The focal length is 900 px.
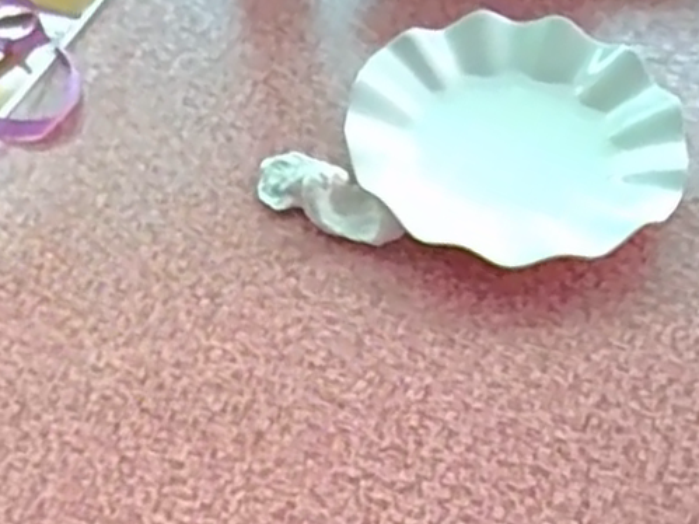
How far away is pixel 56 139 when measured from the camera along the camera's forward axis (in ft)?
1.762

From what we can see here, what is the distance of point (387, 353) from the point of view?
44.5cm

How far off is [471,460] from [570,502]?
48 millimetres

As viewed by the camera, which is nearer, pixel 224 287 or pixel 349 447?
pixel 349 447

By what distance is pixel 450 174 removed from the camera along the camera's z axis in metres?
0.498

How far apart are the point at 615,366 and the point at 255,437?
17.8cm

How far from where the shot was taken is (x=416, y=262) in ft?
1.561

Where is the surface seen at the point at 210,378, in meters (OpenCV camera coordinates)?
(-0.066, 0.057, 0.441)

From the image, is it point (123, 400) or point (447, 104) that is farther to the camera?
point (447, 104)

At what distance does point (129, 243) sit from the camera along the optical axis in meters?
0.493

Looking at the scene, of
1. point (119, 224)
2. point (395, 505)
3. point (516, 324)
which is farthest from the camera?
point (119, 224)

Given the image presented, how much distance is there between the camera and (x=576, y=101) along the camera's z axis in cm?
53.0

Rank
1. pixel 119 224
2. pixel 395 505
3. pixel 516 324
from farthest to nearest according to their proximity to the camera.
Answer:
pixel 119 224
pixel 516 324
pixel 395 505

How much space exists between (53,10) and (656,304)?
18.01 inches

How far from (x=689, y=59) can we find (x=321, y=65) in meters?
0.233

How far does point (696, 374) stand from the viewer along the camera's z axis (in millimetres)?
432

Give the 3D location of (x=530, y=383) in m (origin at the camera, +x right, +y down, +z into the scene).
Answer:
(0.088, 0.059, 0.433)

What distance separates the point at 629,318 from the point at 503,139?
0.130 meters

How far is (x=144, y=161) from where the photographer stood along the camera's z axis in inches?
20.78

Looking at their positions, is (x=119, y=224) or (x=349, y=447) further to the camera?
(x=119, y=224)

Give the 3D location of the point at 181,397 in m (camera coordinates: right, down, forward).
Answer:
(-0.080, 0.065, 0.436)

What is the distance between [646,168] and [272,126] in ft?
0.710

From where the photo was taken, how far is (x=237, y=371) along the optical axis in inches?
17.44
